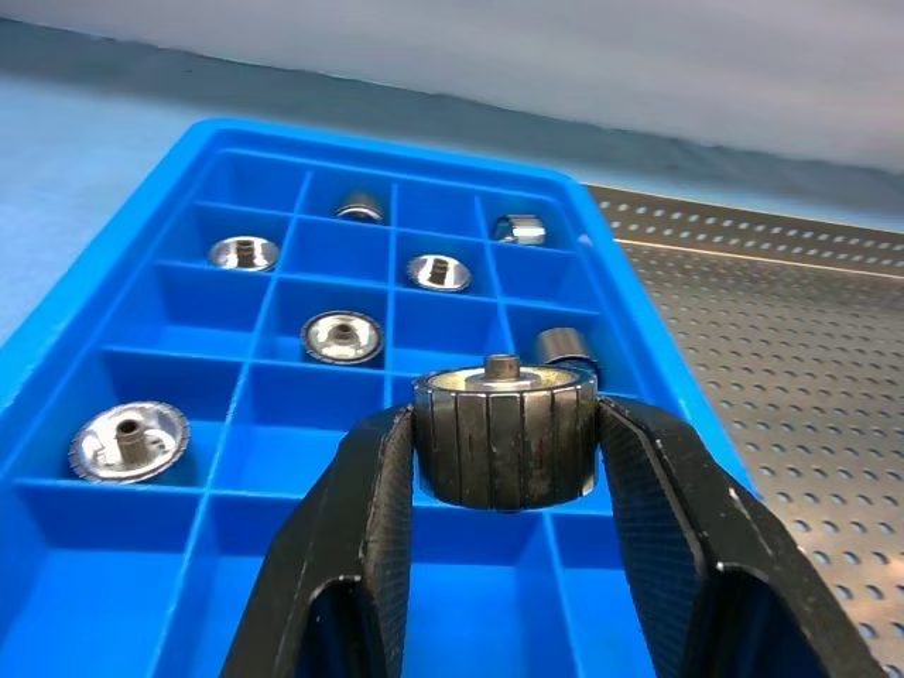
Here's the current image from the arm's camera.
I'm about to grab the metal roller seen at <496, 435>. How wide is it (mm)? No need to be exact.
=> About 33 mm across.
From where this photo was taken, how far away is the metal roller seen at <496, 435> (mm)? No need to be exact.
=> About 96 mm.
